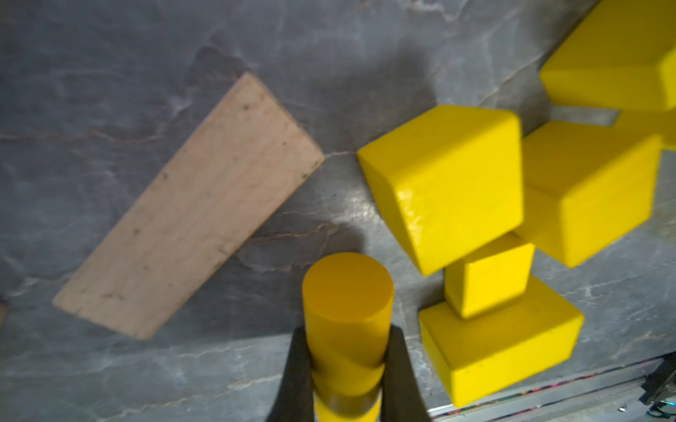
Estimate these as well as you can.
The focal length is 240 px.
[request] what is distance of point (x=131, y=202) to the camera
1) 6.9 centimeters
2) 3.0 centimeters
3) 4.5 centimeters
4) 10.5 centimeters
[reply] 1
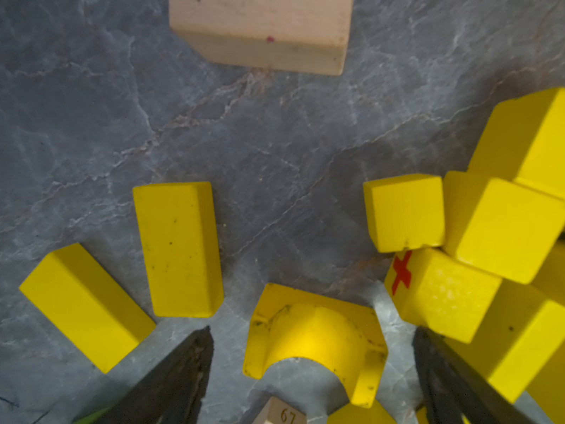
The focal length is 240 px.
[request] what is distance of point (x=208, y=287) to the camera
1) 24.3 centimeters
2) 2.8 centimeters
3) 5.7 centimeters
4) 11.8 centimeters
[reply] 4
